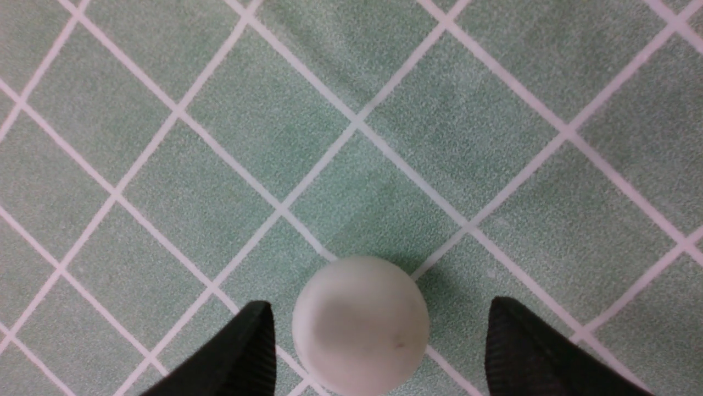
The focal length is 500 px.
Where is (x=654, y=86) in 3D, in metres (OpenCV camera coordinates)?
(0.081, -0.034, 0.139)

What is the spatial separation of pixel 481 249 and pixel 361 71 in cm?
6.6

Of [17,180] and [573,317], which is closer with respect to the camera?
[573,317]

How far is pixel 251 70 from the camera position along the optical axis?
0.16 m

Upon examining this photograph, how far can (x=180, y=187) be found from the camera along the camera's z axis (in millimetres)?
171

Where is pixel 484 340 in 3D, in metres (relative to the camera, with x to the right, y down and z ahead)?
(0.040, 0.043, 0.161)

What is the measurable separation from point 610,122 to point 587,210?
0.03 meters

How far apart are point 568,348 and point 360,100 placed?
0.10 meters

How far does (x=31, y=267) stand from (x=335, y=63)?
0.14 meters

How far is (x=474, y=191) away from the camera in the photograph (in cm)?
15.3

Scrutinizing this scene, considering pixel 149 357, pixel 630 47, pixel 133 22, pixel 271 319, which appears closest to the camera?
pixel 271 319

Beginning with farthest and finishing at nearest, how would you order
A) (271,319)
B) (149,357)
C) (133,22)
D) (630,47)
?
(149,357) > (133,22) > (630,47) > (271,319)

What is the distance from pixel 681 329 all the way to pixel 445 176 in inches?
3.28

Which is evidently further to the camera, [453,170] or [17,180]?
[17,180]

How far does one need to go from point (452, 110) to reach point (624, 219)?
0.06m

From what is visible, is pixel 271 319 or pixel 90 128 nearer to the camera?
pixel 271 319

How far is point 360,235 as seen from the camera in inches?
6.38

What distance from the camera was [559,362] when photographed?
0.08 meters

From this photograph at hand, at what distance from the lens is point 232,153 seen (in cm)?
16.5

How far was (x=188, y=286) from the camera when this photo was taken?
0.18 metres

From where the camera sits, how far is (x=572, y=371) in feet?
0.27

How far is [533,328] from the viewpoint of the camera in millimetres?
97

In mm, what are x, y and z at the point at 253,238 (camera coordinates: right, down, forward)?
(-37, 11, 169)
